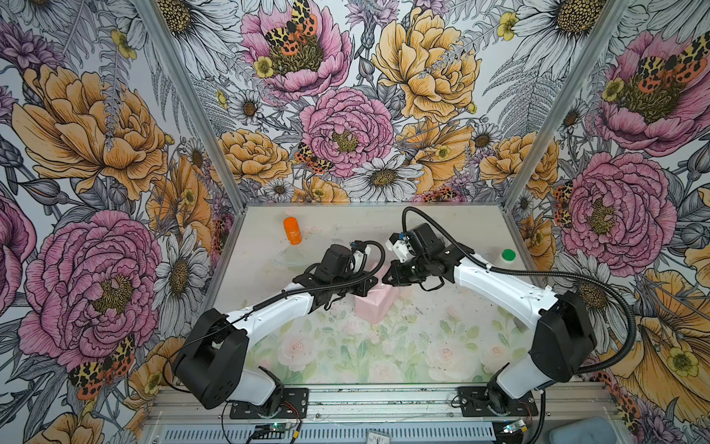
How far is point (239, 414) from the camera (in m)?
0.73
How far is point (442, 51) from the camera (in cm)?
83.6
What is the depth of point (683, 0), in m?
0.60
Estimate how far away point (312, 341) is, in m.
0.86
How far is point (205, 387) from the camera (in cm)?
42.3
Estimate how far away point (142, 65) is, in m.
0.74
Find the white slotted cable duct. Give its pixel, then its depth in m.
(404, 433), 0.713 m
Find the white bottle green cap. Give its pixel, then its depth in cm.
(508, 255), 95.4 cm
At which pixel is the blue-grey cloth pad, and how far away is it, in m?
(591, 430), 0.686 m
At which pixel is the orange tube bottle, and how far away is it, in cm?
(293, 228), 105.5 cm
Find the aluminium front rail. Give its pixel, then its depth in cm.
(587, 402), 76.6 cm
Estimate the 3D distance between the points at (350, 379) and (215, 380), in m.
0.46
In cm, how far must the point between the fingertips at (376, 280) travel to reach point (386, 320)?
15.5
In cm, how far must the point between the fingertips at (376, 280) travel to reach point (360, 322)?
16.1
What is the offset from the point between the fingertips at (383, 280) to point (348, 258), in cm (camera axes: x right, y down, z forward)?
-9.7, -7.8, -14.1
